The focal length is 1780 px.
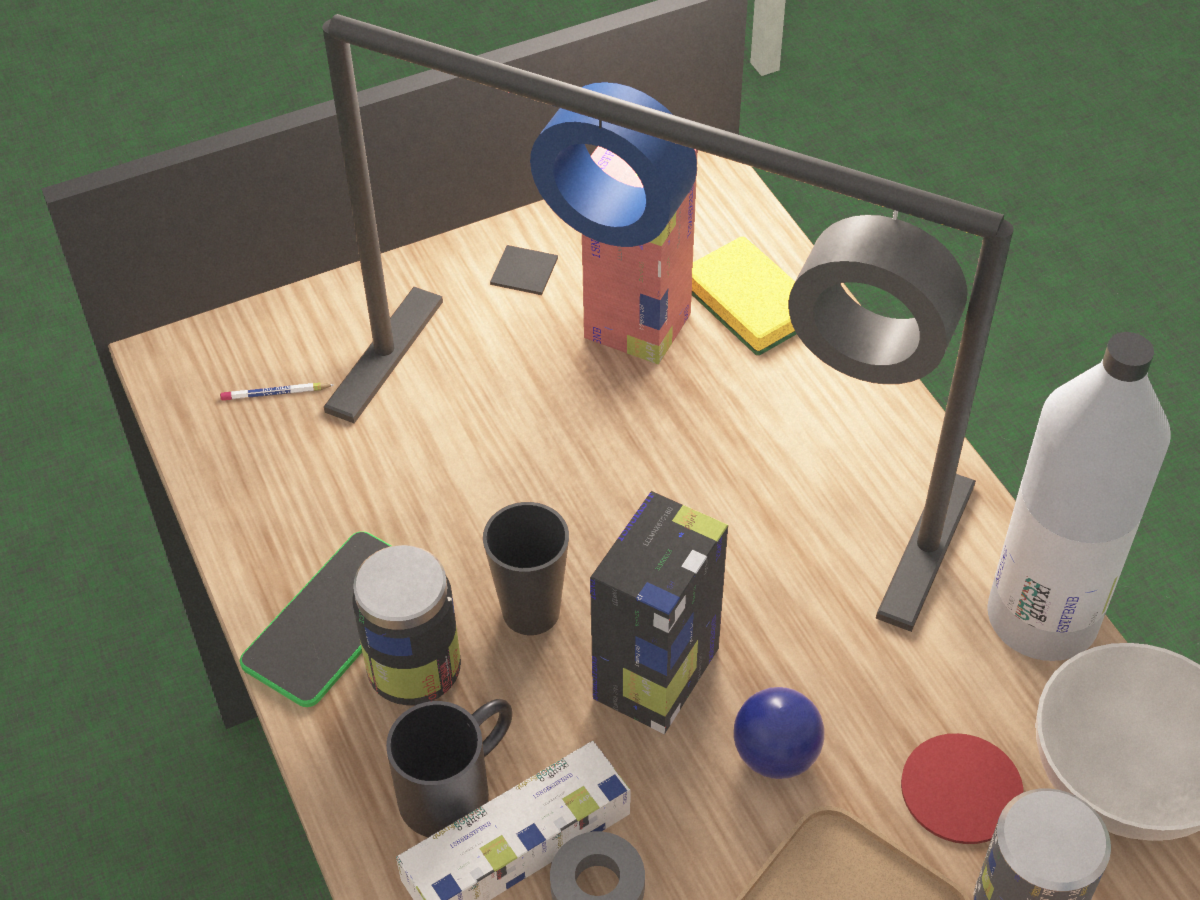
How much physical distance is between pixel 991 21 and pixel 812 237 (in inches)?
24.04

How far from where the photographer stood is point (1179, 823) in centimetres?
127.2

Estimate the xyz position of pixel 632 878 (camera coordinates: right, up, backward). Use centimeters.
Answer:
(2.3, -30.1, -124.7)

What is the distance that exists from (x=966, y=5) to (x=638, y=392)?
1.691 metres

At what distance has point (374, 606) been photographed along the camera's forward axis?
4.179ft

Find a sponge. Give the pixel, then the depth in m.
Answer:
(745, 294), 1.594 m

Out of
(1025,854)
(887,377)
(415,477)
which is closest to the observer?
(1025,854)

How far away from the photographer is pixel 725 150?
47.66 inches

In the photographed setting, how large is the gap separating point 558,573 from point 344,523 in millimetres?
224

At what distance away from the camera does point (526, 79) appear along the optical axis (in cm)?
125.2

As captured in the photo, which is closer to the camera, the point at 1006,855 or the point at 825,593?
the point at 1006,855

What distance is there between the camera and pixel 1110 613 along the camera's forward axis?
7.256ft

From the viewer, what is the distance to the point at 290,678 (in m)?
1.366

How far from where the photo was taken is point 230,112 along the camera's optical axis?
2.829m

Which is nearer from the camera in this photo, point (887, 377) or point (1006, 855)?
point (1006, 855)

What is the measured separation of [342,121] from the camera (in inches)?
53.70

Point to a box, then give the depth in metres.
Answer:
(517, 830), 1.250 metres

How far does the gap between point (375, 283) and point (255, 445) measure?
0.174 metres

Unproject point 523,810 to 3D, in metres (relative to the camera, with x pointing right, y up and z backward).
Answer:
(-0.054, -0.256, -1.260)
